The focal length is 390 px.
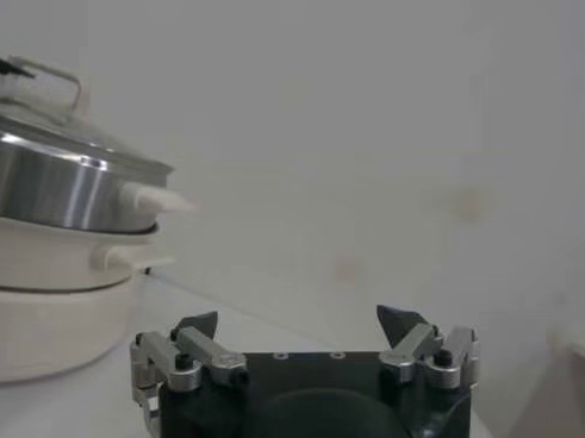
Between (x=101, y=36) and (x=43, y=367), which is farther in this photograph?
(x=101, y=36)

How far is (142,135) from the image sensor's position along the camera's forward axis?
77.3 cm

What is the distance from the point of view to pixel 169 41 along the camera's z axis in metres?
0.770

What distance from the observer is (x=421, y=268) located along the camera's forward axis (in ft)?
2.280

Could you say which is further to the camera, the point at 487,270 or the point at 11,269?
the point at 487,270

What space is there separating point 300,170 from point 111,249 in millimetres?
428

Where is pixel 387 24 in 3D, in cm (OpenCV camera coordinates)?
(16.8, -34.4, 70.0)

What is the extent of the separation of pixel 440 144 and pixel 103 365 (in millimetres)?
610

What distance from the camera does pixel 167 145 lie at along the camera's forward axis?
76.8cm

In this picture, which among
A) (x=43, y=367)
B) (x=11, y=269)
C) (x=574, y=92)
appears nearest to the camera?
(x=11, y=269)

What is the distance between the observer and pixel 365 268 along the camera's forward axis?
2.311 ft

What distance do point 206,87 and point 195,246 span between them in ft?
1.014

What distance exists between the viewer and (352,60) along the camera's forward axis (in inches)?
27.85

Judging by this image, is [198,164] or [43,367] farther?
[198,164]

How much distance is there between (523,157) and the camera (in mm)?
676

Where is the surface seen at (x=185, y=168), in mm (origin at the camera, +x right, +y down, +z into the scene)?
(-209, -98, 761)

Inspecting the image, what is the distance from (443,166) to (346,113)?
0.194m

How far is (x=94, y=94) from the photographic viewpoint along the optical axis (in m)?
0.784

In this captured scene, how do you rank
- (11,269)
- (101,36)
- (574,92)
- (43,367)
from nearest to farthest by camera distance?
(11,269), (43,367), (574,92), (101,36)

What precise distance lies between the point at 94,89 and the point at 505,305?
0.878 meters

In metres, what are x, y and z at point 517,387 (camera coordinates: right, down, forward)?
(0.393, 0.294, 0.685)

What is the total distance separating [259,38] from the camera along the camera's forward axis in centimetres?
73.0

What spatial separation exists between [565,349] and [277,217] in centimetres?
54.8
